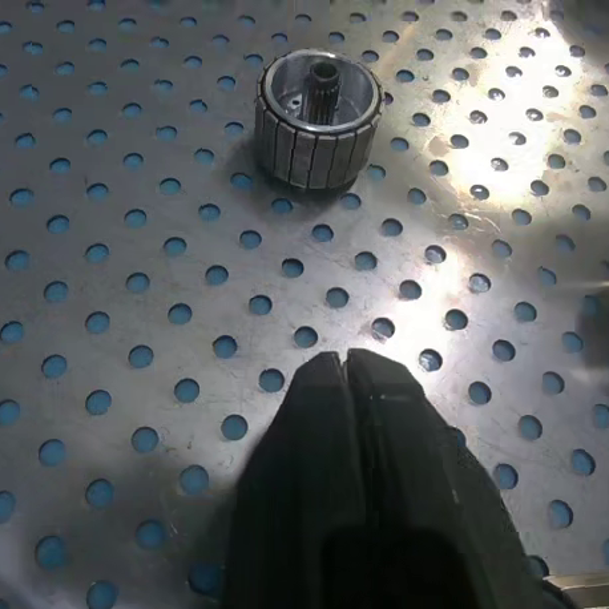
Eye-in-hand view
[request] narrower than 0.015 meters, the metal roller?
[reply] Nope
